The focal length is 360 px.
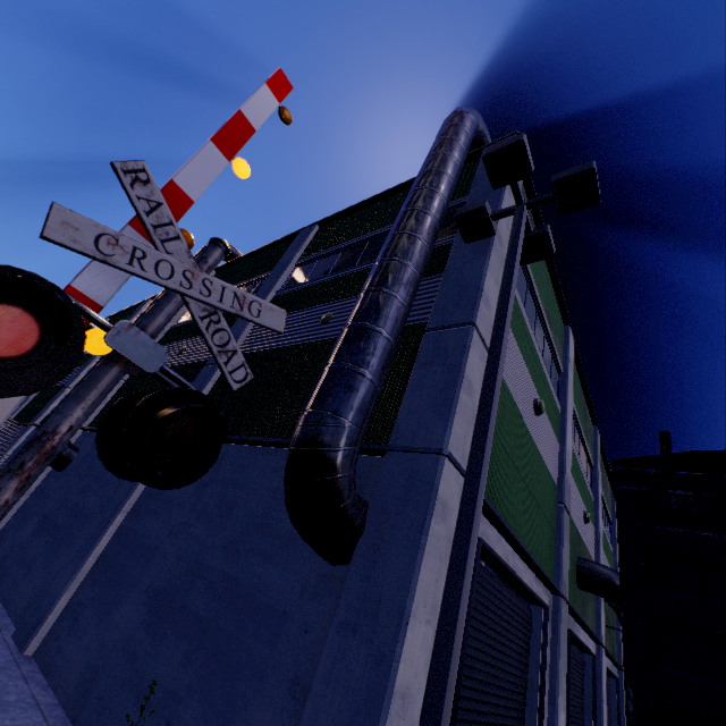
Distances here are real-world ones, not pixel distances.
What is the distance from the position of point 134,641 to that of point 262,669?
306 cm

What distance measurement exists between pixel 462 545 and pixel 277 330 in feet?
9.19

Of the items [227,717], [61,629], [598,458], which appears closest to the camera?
[227,717]

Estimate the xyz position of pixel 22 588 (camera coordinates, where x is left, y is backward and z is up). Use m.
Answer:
(8.74, -9.30, -5.77)

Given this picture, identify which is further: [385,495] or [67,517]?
[67,517]

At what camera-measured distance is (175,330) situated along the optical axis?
56.1 ft

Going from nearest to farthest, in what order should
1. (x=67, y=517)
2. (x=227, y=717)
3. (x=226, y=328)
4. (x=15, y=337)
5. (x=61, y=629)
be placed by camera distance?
1. (x=15, y=337)
2. (x=226, y=328)
3. (x=227, y=717)
4. (x=61, y=629)
5. (x=67, y=517)

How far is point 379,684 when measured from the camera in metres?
3.70

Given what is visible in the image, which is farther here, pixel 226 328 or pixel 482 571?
pixel 482 571

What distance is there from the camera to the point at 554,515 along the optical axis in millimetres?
10750

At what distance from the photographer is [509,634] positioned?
25.0 feet

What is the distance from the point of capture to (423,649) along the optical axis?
4145mm

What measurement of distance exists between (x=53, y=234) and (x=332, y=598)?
4.87 m

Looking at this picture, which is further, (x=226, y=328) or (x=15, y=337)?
(x=226, y=328)

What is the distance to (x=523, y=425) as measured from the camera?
8.98 meters

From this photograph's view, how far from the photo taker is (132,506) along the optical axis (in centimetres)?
897

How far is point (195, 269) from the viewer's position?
307cm

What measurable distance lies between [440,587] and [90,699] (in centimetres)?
609

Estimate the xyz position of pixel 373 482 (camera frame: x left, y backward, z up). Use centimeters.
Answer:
(-17, -558, -184)

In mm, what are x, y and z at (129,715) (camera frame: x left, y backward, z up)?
(3173, -4941, -4795)

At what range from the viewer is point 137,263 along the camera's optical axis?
2.72 meters

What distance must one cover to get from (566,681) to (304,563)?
9977 mm

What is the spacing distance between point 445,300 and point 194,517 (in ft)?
22.0
